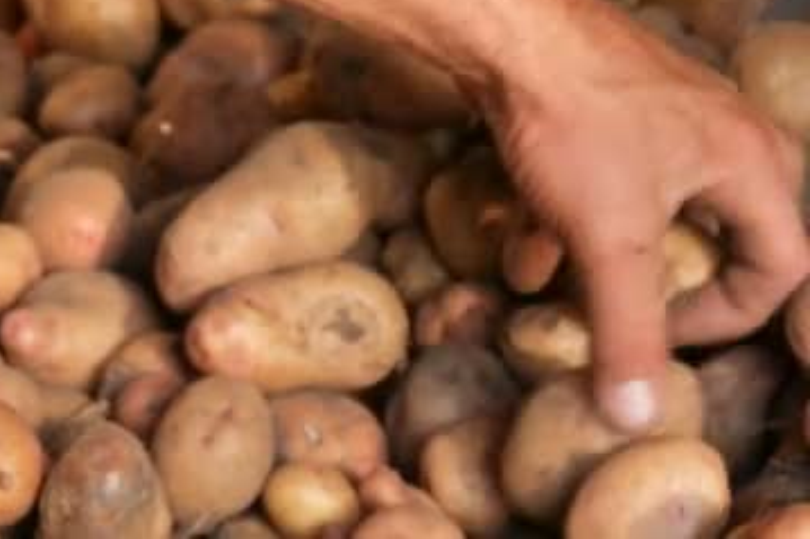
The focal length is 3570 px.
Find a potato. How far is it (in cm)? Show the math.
Location: (280, 210)
Endpoints: (156, 276), (389, 154)
Size in pixels = √((389 − 156)² + (276 − 154)²) = 263 px
Actual size ≈ 11.0 cm
Depth = focal length × actual size / size in pixels = 3570 × 11.0 / 263 = 149.3 cm
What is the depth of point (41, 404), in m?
1.45
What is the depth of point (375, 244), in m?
1.53
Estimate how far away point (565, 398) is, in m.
1.35
